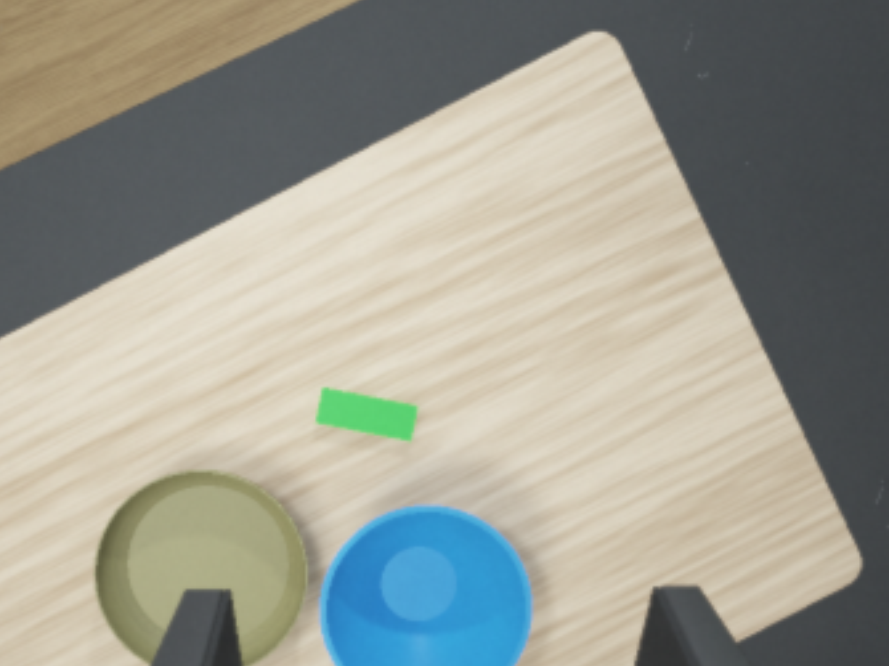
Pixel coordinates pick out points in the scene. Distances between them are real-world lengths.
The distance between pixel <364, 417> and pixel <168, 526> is 144 mm.
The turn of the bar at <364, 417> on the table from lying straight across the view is 11 degrees.
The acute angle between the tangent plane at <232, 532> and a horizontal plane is 0 degrees.
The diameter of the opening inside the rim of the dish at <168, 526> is 128 mm.
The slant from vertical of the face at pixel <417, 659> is 37 degrees.
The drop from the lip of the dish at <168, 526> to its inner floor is 22 mm.
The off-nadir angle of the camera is 7 degrees.
